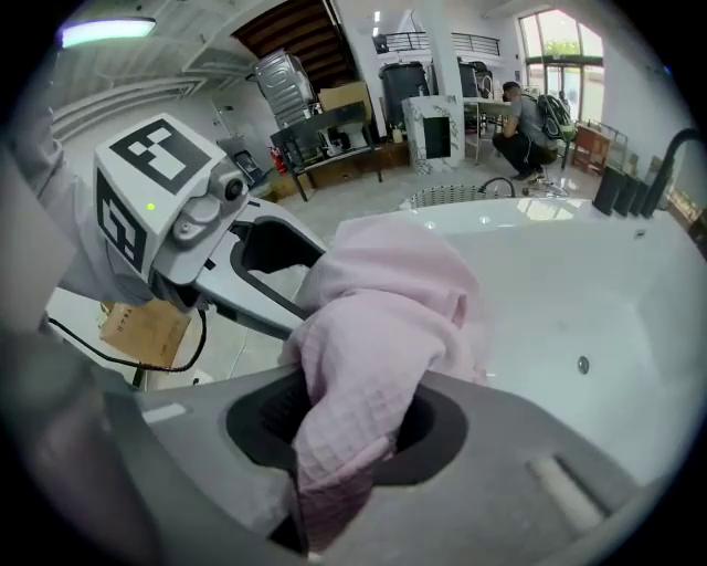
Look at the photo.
Query: Compute the depth of the spot at pixel <281, 170> in camera coordinates.
Result: About 2.39m.
Query: Camera distance of the spot at pixel <278, 174>?
Result: About 2.53m.
Query: Can you tell if the spot at pixel <204, 187> is closer to the camera than the spot at pixel <323, 187>?
Result: Yes.
Query: Let me know how far beyond the spot at pixel <266, 190> the spot at pixel <248, 148> sits along the viewing direction.
Result: About 0.54m.
Query: Compute the norm of the vector from the spot at pixel <278, 174> to the spot at pixel <248, 148>.
Result: About 1.51m.
Query: How far is the spot at pixel <304, 135> from me, looking through this camera?
Result: About 1.35m.
